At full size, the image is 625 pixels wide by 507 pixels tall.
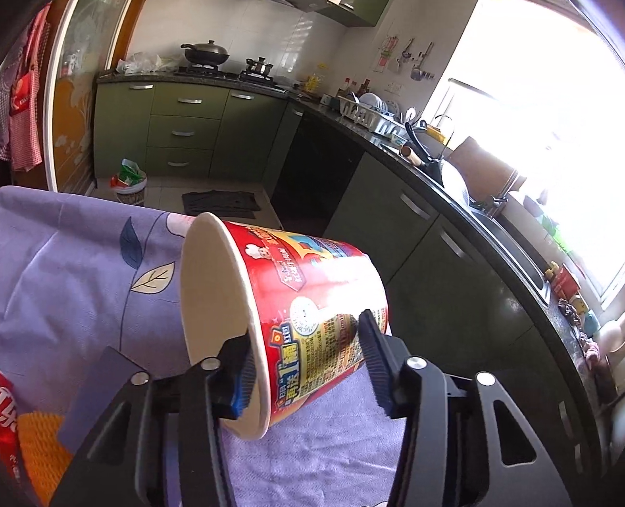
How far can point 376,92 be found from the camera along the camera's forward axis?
1.41m

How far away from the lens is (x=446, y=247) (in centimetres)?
60.0

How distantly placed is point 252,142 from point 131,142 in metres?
0.82

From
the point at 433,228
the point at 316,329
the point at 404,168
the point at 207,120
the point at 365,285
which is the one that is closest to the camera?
the point at 316,329

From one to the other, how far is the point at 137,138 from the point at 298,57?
1.41 metres

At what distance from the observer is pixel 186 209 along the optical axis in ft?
4.23

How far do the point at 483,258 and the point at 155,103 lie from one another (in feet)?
5.57

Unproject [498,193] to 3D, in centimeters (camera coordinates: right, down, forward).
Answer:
(76.1, -24.9, 76.5)

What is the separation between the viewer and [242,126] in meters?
1.39

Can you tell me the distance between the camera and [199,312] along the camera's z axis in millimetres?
140

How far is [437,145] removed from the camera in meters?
1.09

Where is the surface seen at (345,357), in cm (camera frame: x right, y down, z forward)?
(1.6, 5.1, 11.1)

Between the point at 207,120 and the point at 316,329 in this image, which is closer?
the point at 316,329

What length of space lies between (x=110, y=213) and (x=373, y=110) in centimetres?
133.2

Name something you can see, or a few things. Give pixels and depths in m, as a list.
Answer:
- red paper noodle cup (296, 298): 0.094 m

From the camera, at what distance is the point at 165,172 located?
1.34 m

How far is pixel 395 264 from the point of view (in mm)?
758

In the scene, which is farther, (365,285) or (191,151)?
(191,151)
